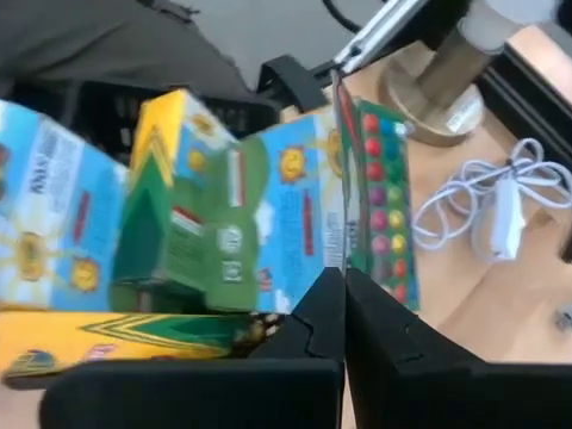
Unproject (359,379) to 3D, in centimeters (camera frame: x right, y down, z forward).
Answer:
(1.5, 3.4, 7.9)

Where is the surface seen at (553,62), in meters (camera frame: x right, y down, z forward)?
(0.312, -0.177, 0.427)

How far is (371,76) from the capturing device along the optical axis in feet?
1.127

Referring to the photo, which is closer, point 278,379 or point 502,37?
point 278,379

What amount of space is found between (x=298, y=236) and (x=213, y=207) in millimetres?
45

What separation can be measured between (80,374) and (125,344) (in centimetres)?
12.9

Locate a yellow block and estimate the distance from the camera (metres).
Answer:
(111, 336), 0.148 metres

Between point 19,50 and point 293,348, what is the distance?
0.602m

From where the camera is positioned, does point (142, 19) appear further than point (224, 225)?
Yes

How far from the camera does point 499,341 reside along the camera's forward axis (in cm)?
26.2

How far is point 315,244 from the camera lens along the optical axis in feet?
0.464

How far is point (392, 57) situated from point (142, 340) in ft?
1.058

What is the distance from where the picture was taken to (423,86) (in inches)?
12.71

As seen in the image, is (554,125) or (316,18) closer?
(554,125)

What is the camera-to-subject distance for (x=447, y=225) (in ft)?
0.908

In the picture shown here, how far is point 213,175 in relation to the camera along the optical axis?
0.176m

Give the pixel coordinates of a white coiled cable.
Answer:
(504, 204)

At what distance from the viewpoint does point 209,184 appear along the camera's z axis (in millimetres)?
176

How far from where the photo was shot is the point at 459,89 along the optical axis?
1.011 feet
